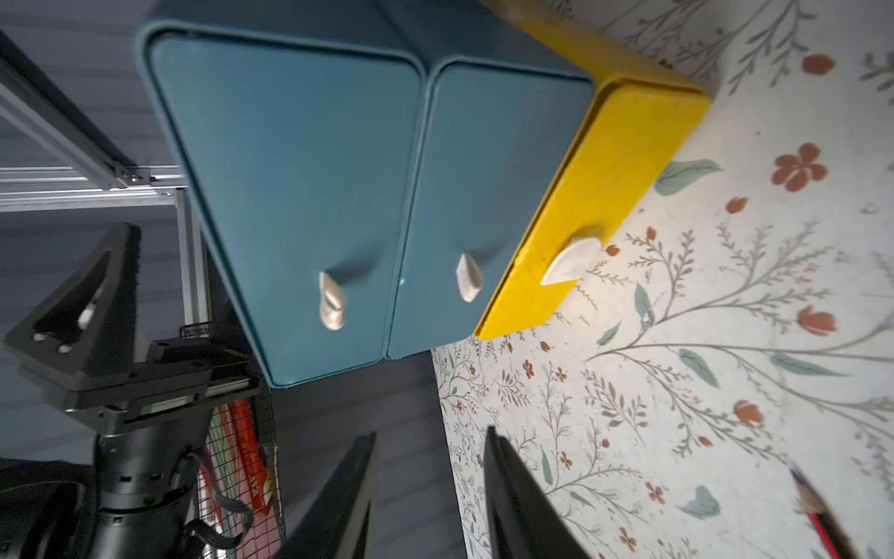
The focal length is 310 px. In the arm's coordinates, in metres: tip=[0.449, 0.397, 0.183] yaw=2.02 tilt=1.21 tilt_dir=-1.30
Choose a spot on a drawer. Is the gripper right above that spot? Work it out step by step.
Drawer: pixel (293, 111)
Where the gripper would land: (753, 350)
Error right in the image ≈ -0.040 m
Error up in the image ≈ 0.092 m
Image right, in the arm's axes = (cos(yaw), sin(yaw)) = (cos(2.02), sin(2.02)) = (-0.434, 0.901)
Image up, in the arm's axes = (-sin(yaw), cos(yaw)) = (-0.901, -0.434)
Move = error right * image right + error up * image up = -0.040 * (-0.434, 0.901) + 0.092 * (-0.901, -0.434) = (-0.066, -0.076) m
Goal = tip + move = (0.449, 0.397) + (-0.066, -0.076) = (0.383, 0.321) m
Distance to move = sqrt((-0.066)^2 + (-0.076)^2) = 0.101 m
Lined up (within 0.02 m)? 0.101 >= 0.02, so no
